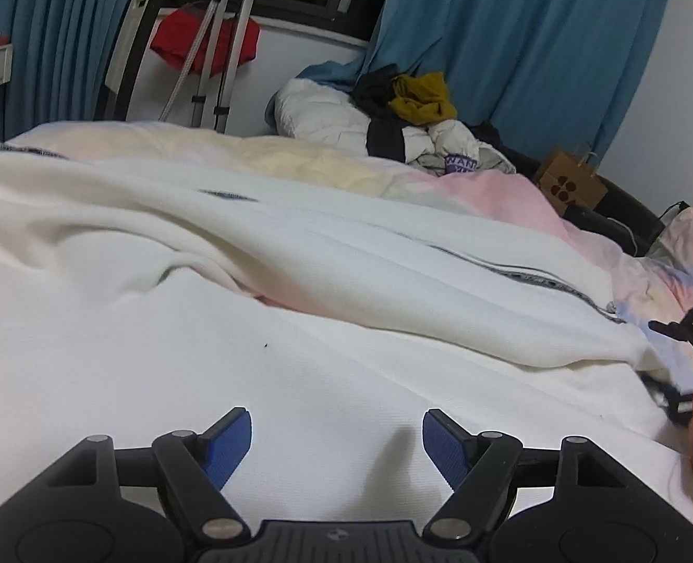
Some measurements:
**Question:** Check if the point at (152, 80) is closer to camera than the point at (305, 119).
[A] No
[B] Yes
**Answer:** [A]

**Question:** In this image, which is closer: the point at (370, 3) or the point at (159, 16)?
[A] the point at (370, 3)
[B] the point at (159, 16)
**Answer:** [B]

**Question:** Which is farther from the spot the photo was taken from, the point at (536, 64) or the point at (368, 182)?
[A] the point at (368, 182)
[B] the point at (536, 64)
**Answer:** [B]

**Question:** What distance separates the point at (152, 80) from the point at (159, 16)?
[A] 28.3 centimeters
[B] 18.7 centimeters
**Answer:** [A]

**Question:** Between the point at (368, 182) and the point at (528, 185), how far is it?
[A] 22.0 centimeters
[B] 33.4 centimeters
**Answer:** [B]

